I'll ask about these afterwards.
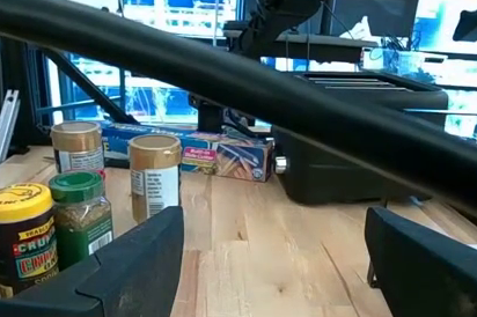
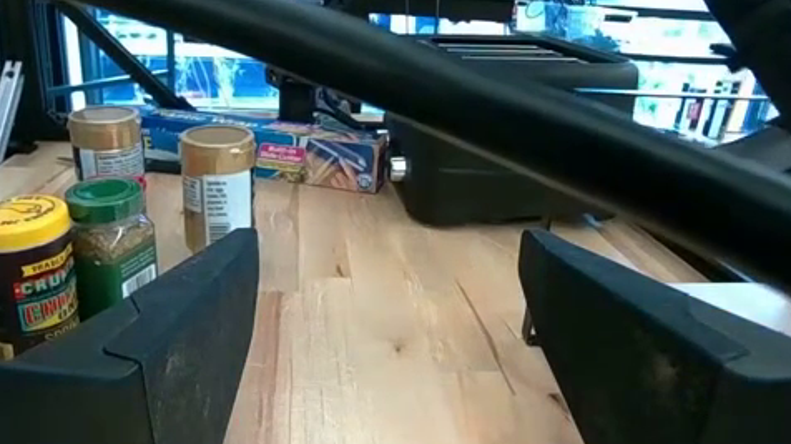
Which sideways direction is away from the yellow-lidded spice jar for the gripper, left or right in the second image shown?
right
